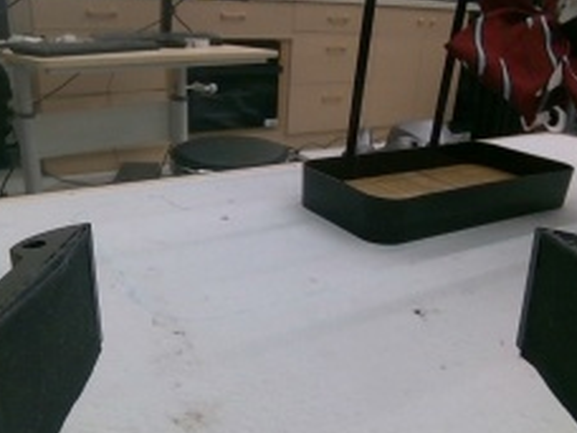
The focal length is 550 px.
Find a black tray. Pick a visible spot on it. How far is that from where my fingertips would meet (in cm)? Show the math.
Where the fingertips would meet: pixel (302, 266), depth: about 11.4 cm
Black tray: pixel (514, 183), depth: about 37.8 cm
Forward = object depth - fingertip depth = 37.8 - 11.4 = 26.4 cm
Right of the fingertips: about 16.9 cm
Down from the fingertips: about -4.0 cm
Straight-line distance = sqrt(forward^2 + right^2 + down^2) = sqrt(26.4^2 + 16.9^2 + (-4.0)^2) = 31.6 cm
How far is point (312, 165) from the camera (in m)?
0.404
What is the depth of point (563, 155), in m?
0.579
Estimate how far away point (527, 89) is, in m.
0.346
